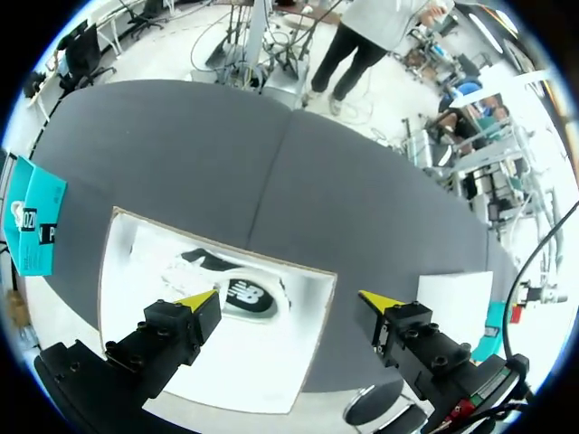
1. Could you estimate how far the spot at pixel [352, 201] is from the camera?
~0.421 metres
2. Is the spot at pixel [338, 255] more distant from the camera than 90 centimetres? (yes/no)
No
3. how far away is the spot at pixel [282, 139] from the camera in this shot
~0.403 metres
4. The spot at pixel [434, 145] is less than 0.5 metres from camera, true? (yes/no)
No
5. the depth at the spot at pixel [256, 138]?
~0.389 metres
